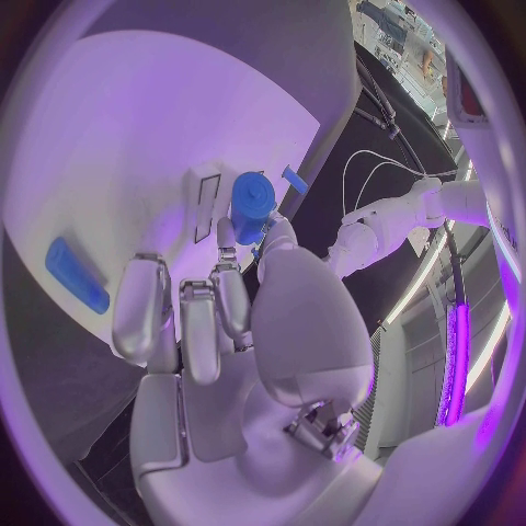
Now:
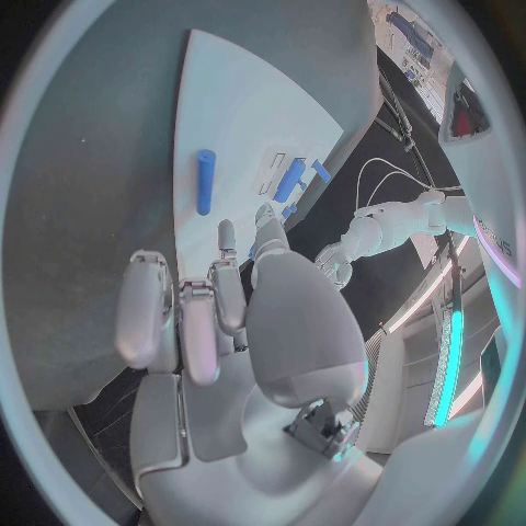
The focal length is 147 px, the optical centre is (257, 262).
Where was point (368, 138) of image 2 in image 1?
[350, 131]
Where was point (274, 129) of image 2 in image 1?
[187, 141]
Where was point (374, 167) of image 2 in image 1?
[360, 160]
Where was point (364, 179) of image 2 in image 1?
[349, 176]
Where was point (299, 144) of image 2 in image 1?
[253, 150]
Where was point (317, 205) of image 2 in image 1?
[300, 212]
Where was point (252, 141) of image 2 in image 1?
[145, 178]
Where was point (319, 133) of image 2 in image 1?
[285, 129]
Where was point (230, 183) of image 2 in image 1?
[139, 249]
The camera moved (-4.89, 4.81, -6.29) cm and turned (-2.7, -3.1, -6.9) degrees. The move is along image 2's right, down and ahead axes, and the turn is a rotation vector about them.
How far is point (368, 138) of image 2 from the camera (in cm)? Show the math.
Match in image 1: (350, 131)
Lens distortion: too large to triangulate
Depth ≈ 47.2 cm
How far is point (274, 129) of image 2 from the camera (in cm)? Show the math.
Match in image 1: (187, 141)
Lens distortion: too large to triangulate
Depth ≈ 13.3 cm
